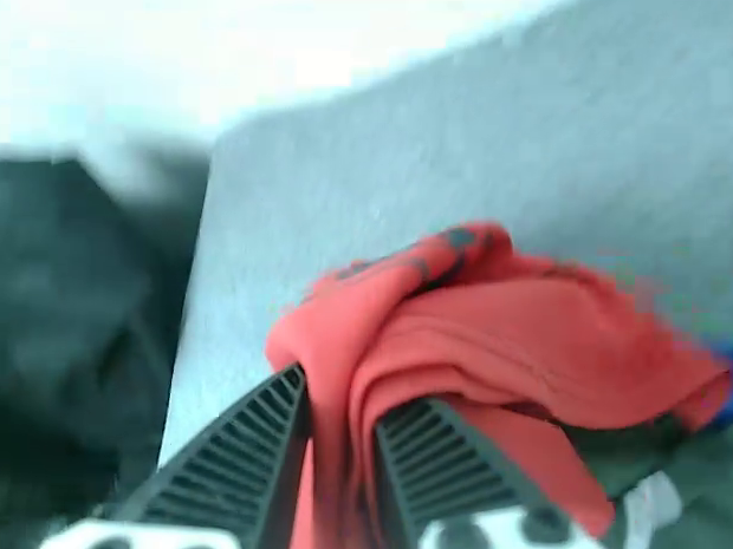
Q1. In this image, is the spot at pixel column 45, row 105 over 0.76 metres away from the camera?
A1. No.

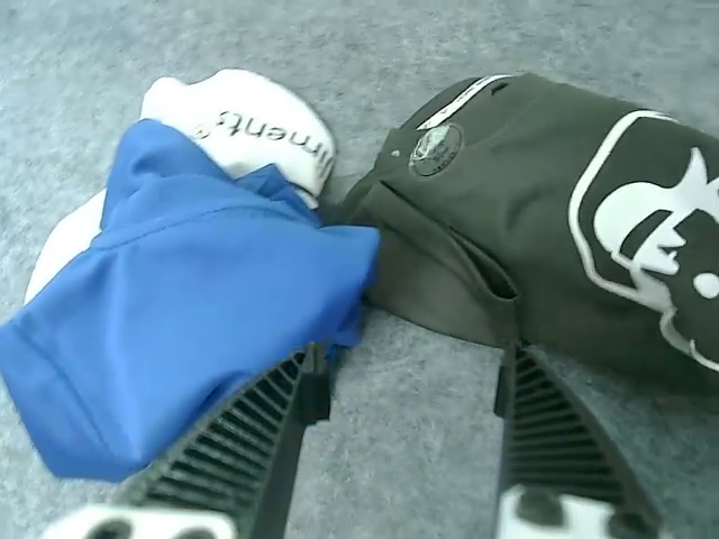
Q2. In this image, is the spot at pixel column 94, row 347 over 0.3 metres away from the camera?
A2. No.

